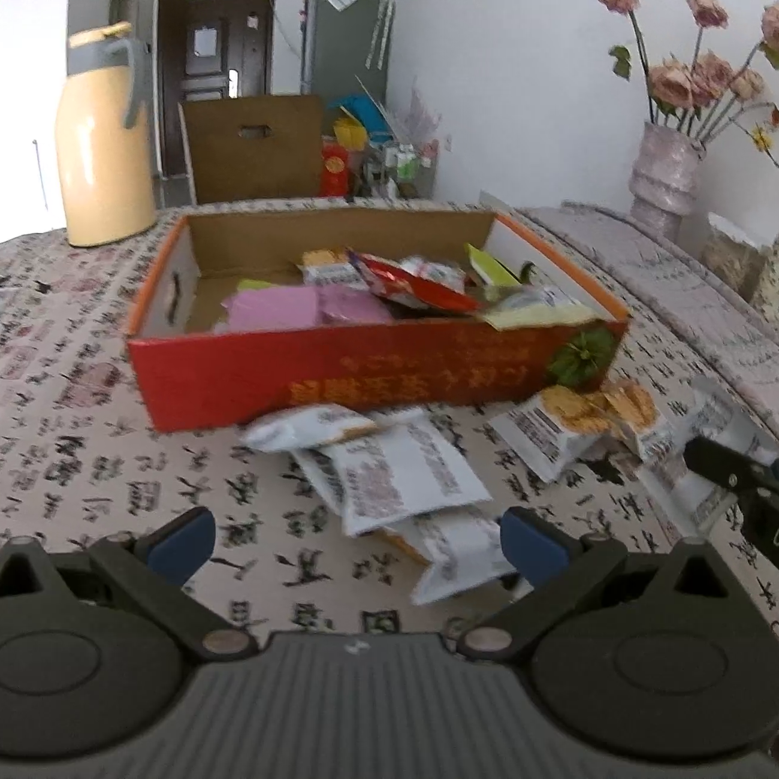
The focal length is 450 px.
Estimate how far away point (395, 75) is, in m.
2.286
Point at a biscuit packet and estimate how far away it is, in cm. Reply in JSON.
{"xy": [548, 431], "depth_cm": 25.5}
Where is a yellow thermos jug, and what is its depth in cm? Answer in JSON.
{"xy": [102, 117], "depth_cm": 41.1}
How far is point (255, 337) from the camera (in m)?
0.224
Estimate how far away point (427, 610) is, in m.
0.186
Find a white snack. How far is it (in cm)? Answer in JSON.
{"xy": [312, 425], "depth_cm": 22.0}
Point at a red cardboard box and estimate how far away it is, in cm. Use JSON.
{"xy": [195, 377], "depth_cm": 23.4}
